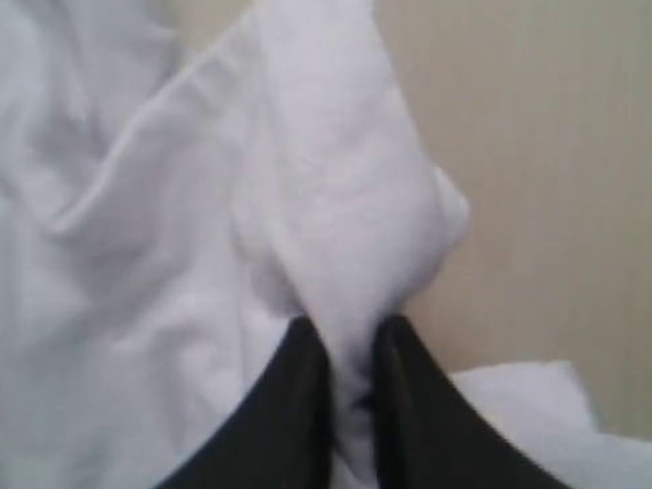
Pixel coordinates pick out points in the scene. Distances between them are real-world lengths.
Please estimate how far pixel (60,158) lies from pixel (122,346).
about 4.6 cm

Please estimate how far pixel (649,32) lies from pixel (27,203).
about 15.5 cm

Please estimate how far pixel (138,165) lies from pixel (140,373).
about 4.9 cm

